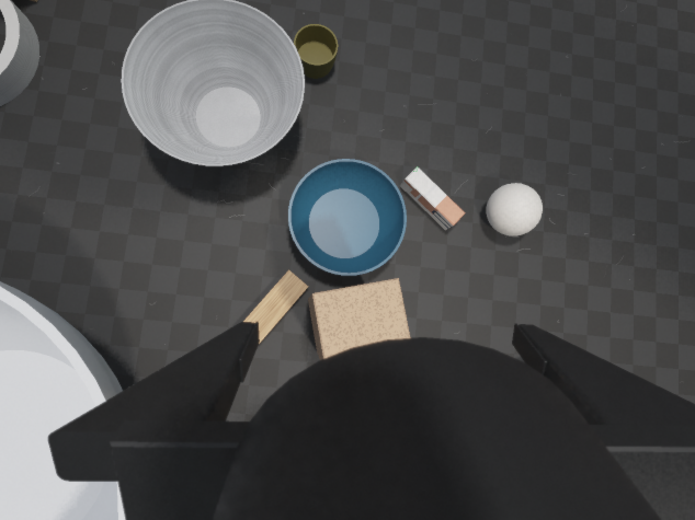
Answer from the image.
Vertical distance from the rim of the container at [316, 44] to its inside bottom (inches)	0.7
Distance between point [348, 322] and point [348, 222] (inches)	5.0
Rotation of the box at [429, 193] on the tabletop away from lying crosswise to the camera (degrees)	44
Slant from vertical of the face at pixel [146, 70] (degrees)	30
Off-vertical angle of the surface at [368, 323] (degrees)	90
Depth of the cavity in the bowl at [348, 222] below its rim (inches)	1.0
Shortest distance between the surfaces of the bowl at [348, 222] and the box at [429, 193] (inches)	0.6
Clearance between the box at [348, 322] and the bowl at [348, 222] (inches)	0.4
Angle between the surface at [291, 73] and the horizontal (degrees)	60
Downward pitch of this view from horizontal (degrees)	81
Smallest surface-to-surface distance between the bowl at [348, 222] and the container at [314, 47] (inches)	3.0
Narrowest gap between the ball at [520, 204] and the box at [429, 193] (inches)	0.7
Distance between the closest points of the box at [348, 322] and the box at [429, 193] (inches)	3.0
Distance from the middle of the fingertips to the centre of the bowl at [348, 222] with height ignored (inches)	2.9
